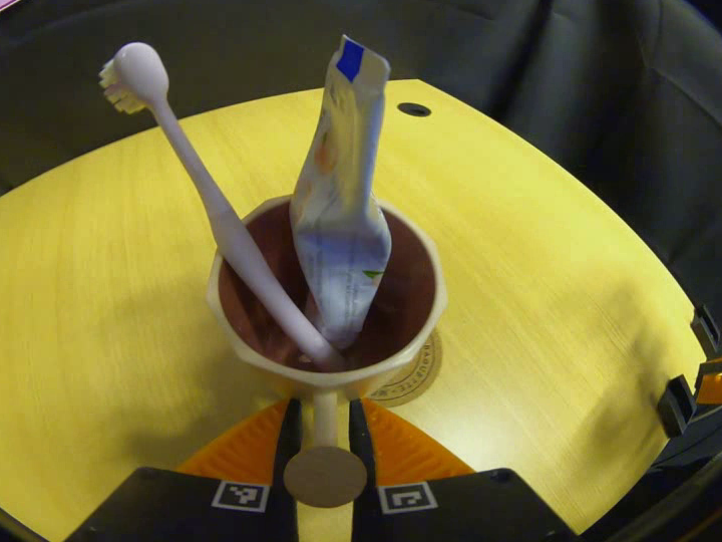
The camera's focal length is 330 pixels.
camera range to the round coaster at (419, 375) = 0.208 meters
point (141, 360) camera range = 0.181 meters
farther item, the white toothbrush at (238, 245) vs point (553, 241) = Point (553, 241)
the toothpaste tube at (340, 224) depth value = 0.086 meters
